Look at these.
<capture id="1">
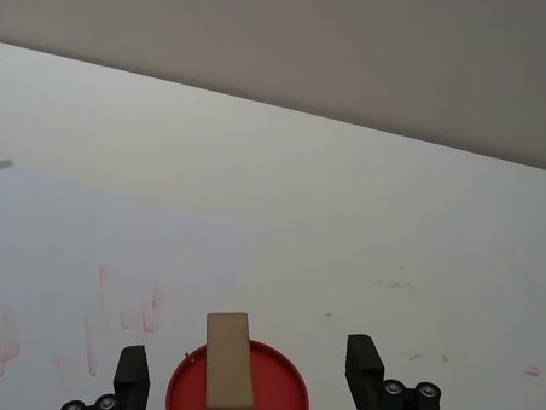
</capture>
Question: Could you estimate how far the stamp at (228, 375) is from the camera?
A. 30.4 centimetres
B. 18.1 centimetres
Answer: B

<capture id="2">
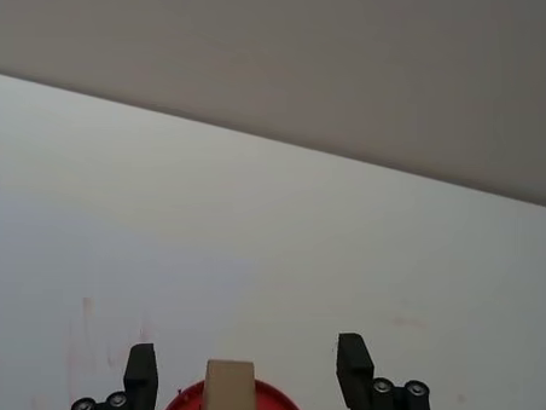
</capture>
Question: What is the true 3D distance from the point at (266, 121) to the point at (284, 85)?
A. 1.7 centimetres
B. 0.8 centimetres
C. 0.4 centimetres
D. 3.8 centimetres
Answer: D

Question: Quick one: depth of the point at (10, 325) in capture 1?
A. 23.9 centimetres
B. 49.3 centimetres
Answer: A

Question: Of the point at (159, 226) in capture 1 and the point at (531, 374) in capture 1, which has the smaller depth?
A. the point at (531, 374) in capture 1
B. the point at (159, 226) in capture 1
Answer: A

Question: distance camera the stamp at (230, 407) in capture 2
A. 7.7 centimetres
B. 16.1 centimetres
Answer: B

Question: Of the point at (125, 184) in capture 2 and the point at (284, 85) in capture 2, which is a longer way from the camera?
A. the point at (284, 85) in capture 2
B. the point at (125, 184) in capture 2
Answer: A

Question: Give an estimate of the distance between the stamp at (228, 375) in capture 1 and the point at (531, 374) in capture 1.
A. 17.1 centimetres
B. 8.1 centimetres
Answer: A

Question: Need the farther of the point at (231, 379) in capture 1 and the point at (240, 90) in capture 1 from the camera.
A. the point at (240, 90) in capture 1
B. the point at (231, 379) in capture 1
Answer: A

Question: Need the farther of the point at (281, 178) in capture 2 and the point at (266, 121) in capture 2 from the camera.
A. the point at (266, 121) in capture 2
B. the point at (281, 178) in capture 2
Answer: A

